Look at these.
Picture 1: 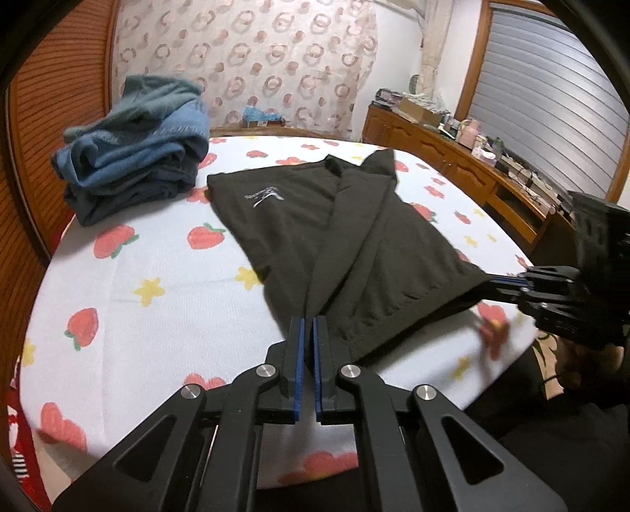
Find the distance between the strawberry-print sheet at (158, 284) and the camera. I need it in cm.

14.5 cm

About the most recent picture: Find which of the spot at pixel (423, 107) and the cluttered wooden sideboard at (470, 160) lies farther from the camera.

the spot at pixel (423, 107)

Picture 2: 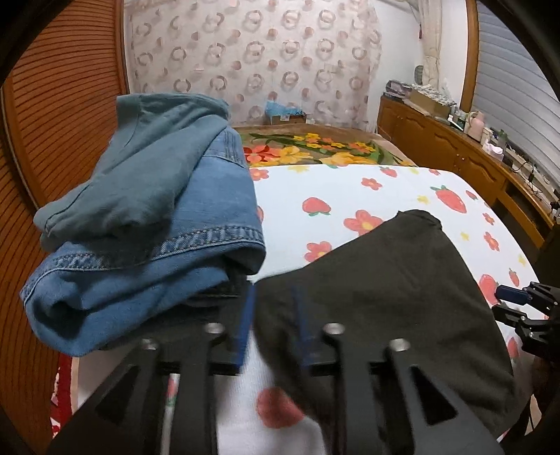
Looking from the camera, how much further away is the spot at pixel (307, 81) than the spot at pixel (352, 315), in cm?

124.3 cm

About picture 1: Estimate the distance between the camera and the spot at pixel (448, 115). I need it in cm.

133.7 cm

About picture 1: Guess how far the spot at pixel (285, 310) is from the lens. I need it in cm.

14.3 cm

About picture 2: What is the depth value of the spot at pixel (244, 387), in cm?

11.1 cm

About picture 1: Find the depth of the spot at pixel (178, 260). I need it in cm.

16.3 cm

